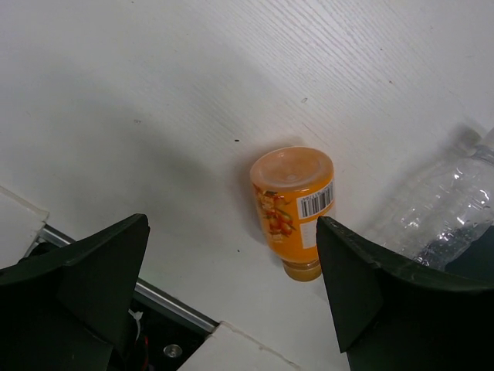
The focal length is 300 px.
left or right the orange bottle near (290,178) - Right
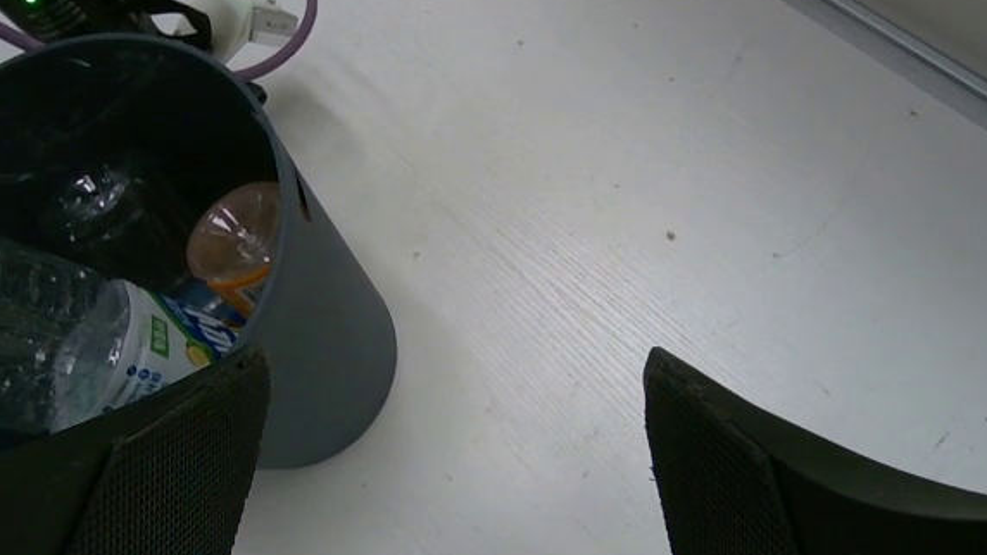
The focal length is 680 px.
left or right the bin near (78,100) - Left
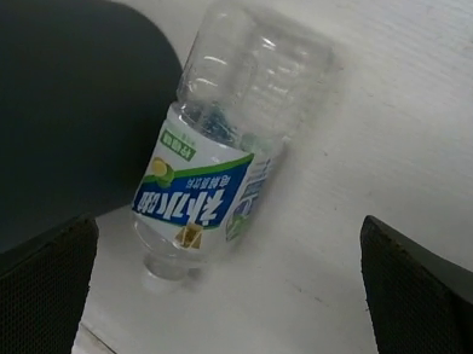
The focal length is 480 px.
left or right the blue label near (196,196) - Left
